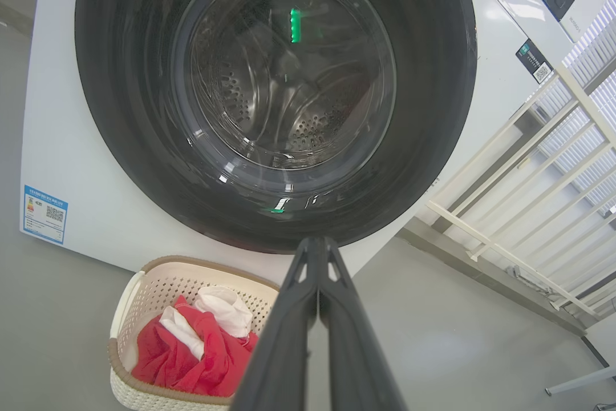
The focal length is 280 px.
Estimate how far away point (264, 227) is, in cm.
47.7
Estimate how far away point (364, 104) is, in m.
0.418
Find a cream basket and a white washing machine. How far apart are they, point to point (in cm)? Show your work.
Cream basket: pixel (173, 275), depth: about 48.5 cm
White washing machine: pixel (252, 124), depth: about 43.9 cm
Gap in the image plane: about 29.3 cm
Depth gap = 48.5 - 43.9 = 4.6 cm
Total distance = sqrt(gap in the image plane^2 + depth gap^2) = sqrt(29.3^2 + 4.6^2) = 29.7 cm
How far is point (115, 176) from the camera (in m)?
0.431
